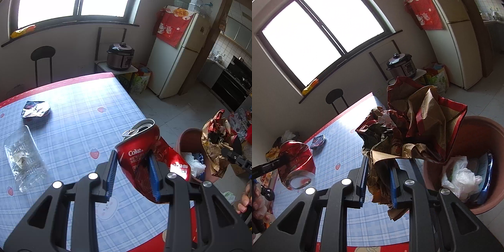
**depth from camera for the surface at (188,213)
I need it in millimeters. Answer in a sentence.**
The camera is separated from the surface at (188,213) by 42 millimetres.

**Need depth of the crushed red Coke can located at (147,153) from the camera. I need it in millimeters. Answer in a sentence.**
The range from the camera to the crushed red Coke can located at (147,153) is 111 millimetres.

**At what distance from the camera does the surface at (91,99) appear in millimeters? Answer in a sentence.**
The distance between the lens and the surface at (91,99) is 421 millimetres.

